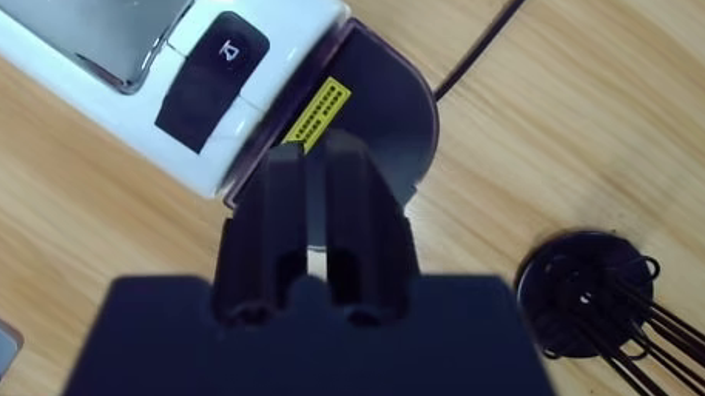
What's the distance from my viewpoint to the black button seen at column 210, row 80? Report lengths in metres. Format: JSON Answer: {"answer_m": 0.156}
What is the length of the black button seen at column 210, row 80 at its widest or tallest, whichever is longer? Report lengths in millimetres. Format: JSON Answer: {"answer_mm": 47}
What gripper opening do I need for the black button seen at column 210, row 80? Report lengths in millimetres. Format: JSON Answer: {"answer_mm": 20}
